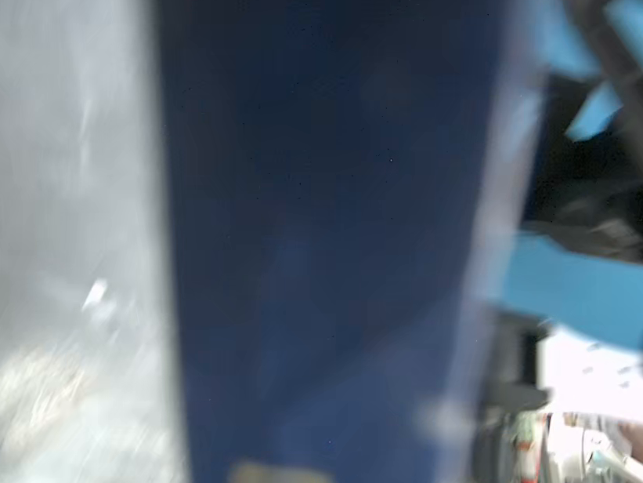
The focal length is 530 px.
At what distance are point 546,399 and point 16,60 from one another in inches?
15.43

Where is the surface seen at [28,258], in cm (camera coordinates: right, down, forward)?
(-12.6, 0.7, 21.9)

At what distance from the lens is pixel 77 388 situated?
0.235 m

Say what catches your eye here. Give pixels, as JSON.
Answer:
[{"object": "book", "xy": [324, 247]}]

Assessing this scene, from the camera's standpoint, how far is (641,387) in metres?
0.404

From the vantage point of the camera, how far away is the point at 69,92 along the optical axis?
0.241 meters

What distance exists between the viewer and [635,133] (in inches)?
5.89

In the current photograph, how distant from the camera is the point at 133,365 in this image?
263mm

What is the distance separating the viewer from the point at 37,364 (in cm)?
21.9

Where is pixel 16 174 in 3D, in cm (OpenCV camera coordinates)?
(-13.0, -2.6, 21.7)

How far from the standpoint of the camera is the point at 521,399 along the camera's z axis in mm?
397

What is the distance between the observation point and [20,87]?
0.221 meters
